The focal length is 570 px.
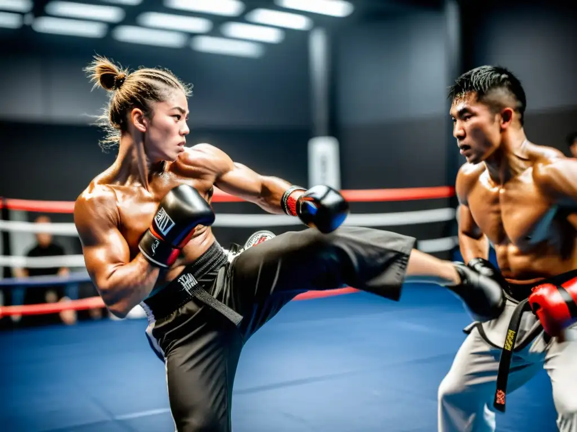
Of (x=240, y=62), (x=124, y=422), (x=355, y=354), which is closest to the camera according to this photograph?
(x=124, y=422)

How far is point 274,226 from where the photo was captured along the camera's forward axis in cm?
737

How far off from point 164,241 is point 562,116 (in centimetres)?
541

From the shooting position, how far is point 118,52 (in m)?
6.24

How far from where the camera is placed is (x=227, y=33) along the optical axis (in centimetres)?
701

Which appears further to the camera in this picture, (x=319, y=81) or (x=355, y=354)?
(x=319, y=81)

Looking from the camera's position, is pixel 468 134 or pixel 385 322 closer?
pixel 468 134

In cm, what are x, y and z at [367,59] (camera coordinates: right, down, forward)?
(100, -201, 730)

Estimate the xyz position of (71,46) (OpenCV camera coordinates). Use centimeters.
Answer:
(-224, -176, 591)

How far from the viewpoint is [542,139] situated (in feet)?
19.8

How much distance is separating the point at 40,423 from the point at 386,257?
78.7 inches

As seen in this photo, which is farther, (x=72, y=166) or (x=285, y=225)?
(x=285, y=225)

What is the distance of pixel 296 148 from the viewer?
757 centimetres

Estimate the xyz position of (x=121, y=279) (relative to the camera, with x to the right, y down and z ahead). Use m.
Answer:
(-0.47, 0.18, 1.62)

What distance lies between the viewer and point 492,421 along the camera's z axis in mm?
1967

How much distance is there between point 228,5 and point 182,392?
19.4 feet

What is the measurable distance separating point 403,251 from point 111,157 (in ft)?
16.8

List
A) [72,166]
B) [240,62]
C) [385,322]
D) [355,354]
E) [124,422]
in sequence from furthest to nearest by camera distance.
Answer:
[240,62]
[72,166]
[385,322]
[355,354]
[124,422]

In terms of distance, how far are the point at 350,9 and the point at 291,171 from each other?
220 centimetres

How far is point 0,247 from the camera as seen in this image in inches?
188

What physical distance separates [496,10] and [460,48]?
55cm

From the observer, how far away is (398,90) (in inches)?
279

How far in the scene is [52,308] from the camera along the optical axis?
4.55 metres
